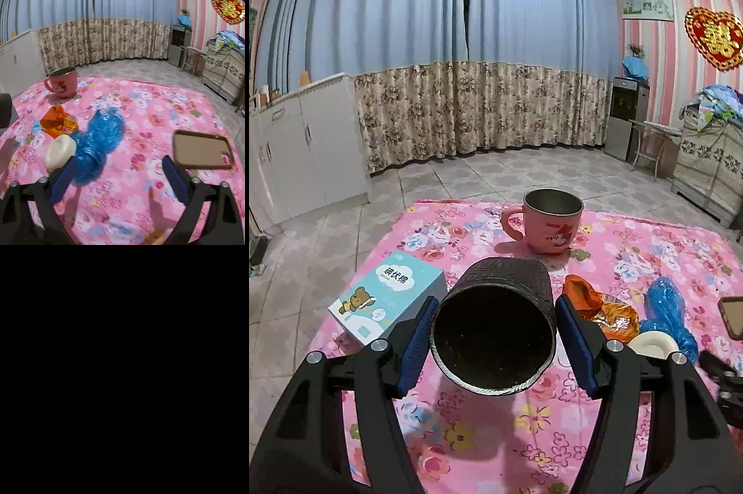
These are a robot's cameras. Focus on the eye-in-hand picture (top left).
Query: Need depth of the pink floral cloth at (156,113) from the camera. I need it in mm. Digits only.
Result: 245
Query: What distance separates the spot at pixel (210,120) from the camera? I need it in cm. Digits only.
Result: 23.0
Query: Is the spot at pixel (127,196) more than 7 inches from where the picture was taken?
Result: Nope.
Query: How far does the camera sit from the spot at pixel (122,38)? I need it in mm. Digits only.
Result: 1891
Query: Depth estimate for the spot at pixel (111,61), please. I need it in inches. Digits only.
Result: 83.7
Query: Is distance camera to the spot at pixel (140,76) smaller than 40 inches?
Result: Nope.
